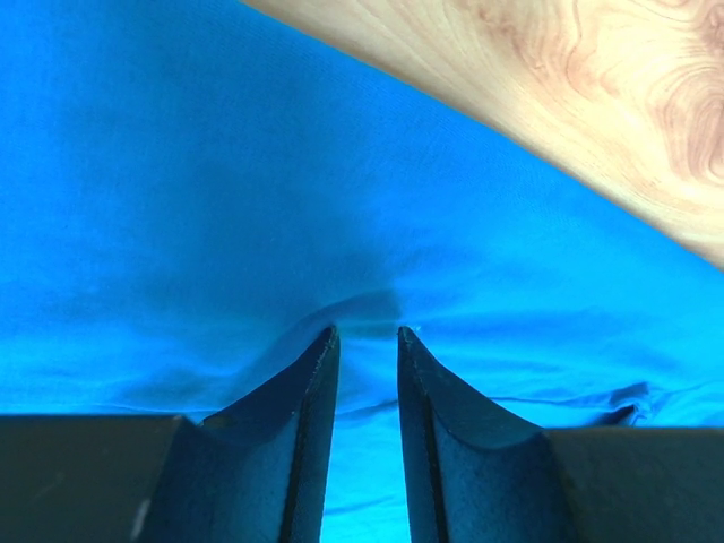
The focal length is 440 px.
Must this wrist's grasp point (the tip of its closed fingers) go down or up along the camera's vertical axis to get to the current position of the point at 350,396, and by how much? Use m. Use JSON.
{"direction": "down", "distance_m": 0.029}

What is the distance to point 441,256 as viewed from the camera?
0.147m

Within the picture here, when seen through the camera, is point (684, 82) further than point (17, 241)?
Yes

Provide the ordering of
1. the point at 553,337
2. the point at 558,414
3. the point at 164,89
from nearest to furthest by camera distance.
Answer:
the point at 164,89 < the point at 553,337 < the point at 558,414

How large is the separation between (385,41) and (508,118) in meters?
0.044

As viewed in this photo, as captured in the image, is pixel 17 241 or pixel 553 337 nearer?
pixel 17 241

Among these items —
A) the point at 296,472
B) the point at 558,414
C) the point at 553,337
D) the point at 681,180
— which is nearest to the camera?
the point at 296,472

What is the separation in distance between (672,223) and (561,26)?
11.4cm

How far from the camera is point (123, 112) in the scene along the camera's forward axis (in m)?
0.094

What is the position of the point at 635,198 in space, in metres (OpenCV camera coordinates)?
(0.100, -0.029, 0.164)

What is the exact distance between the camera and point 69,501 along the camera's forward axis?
0.097 ft

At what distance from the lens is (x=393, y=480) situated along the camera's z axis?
23.5 cm

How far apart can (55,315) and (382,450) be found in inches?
5.92

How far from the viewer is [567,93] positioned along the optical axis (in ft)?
0.409

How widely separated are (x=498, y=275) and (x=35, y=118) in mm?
138

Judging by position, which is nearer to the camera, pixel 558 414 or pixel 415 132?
pixel 415 132

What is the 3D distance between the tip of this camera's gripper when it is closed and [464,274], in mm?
40

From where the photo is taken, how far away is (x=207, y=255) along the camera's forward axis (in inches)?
4.84

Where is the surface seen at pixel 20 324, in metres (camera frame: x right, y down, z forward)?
(-0.094, 0.013, 0.118)

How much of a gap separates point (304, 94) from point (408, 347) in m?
0.069

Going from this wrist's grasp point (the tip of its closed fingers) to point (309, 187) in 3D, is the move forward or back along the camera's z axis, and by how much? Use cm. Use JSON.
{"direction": "back", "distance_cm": 2.9}

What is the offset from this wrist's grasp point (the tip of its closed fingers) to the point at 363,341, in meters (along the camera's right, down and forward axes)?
(-0.001, 0.004, 0.012)

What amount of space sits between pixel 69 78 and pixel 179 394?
4.08 inches

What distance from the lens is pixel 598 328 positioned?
203 millimetres

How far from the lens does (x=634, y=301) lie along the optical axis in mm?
202

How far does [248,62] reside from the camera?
3.78 inches

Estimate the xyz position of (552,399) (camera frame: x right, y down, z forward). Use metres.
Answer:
(0.097, 0.066, 0.233)
